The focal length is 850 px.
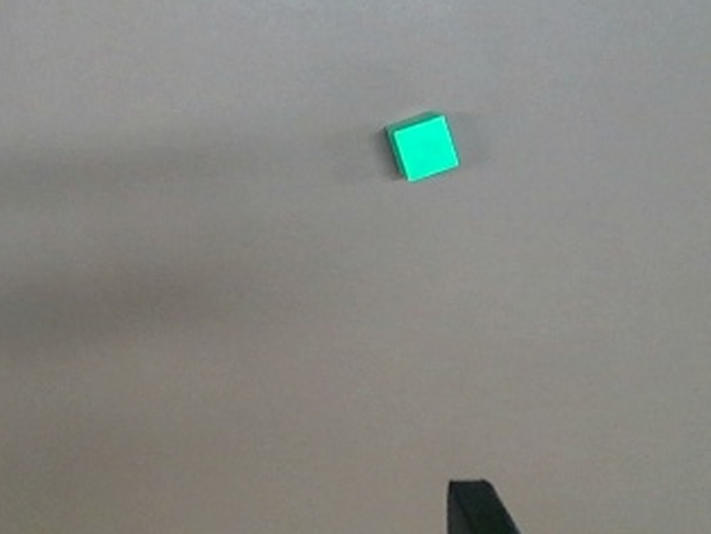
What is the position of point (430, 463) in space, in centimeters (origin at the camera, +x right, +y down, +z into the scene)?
(5.5, 14.8, 67.0)

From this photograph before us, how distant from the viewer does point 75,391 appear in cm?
62.0

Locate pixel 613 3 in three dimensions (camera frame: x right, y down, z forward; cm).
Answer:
(17.5, -18.1, 58.4)

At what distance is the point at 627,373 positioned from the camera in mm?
667

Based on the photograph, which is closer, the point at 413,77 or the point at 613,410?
the point at 413,77

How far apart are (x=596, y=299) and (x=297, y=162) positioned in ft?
0.795

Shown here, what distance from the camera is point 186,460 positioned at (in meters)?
0.647

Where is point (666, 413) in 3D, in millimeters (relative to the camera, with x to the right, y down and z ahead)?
(232, 108, 680)

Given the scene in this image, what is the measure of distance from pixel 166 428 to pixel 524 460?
27.4 centimetres

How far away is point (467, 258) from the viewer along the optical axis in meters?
0.625

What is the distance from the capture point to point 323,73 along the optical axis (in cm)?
57.4

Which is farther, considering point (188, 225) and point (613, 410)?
point (613, 410)

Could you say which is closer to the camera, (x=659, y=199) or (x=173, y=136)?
(x=173, y=136)

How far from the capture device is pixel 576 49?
1.935 ft

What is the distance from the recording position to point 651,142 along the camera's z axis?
2.019ft

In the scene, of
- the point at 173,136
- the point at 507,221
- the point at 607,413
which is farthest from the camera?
the point at 607,413

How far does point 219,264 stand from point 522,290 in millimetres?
222

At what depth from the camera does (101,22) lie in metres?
0.545

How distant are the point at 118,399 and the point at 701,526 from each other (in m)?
0.464

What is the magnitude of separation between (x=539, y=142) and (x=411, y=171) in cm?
10.4

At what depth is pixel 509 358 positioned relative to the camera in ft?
2.140

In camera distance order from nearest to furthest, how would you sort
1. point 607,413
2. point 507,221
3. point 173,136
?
point 173,136 < point 507,221 < point 607,413

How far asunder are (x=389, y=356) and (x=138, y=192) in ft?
0.721
